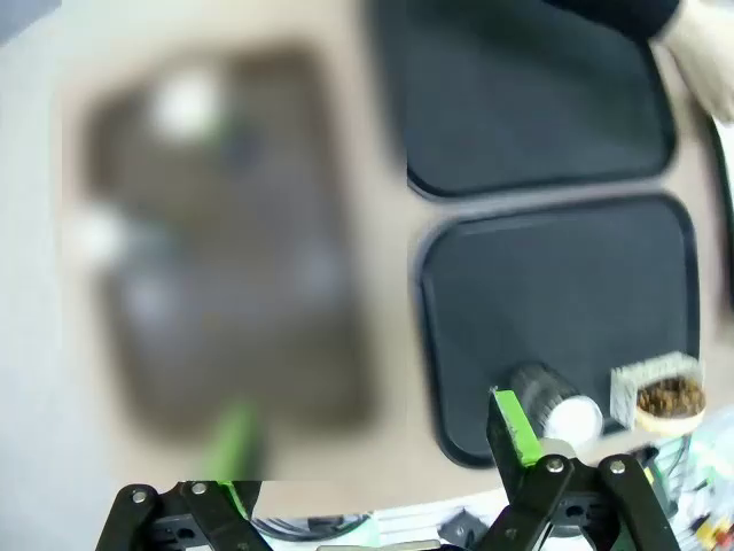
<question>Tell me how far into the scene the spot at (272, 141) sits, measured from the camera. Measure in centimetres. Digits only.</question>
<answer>38.7</answer>
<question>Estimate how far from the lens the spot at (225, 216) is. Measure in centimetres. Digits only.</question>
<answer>39.5</answer>
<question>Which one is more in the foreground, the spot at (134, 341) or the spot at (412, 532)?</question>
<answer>spot at (134, 341)</answer>
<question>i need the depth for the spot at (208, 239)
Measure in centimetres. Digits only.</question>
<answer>39.8</answer>
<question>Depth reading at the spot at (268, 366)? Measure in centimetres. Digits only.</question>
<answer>40.9</answer>
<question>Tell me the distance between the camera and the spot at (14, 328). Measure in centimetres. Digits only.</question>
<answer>42.3</answer>
